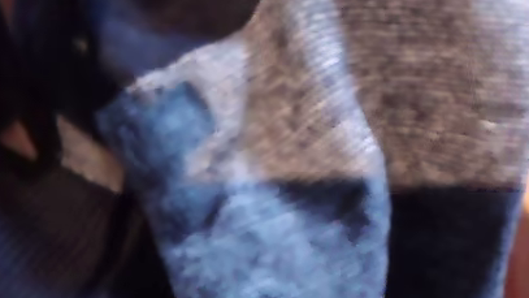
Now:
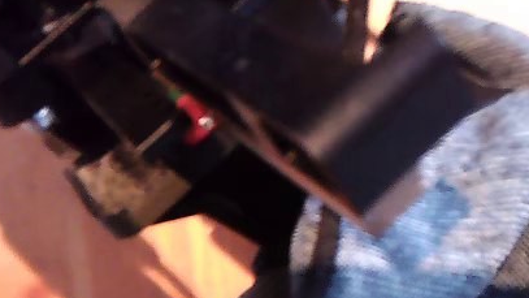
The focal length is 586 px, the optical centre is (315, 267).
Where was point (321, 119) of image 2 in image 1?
moved
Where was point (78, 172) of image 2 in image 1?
moved
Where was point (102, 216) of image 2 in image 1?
moved
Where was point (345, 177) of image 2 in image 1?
moved
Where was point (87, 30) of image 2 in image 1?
out of view
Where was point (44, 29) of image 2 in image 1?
out of view
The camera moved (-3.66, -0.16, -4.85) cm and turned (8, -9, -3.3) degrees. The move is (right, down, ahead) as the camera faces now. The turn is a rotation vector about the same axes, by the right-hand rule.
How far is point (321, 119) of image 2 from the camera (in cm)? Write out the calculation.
Match in image 1: it moved, so can't triangulate
Depth by eye ≈ 6.3 cm
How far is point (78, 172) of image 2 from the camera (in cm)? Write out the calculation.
Match in image 1: it moved, so can't triangulate
Depth by eye ≈ 11.8 cm
